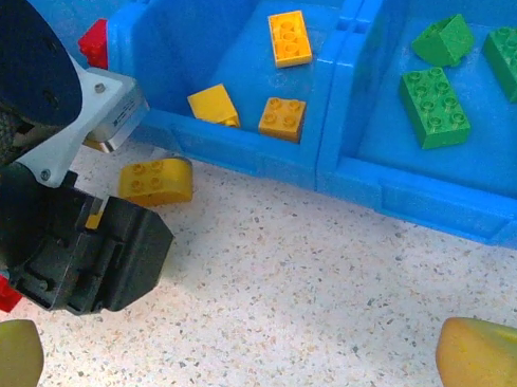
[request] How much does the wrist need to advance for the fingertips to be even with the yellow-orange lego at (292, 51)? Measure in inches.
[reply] around 12.5 inches
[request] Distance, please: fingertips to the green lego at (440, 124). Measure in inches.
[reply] around 10.4 inches
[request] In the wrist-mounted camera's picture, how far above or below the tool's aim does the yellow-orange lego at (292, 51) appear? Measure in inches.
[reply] 0.7 inches up
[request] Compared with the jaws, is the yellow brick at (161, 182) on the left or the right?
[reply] left
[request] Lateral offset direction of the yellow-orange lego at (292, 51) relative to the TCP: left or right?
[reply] right
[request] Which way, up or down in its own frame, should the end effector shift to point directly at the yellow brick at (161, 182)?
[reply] down
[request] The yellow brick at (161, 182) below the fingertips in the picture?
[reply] no
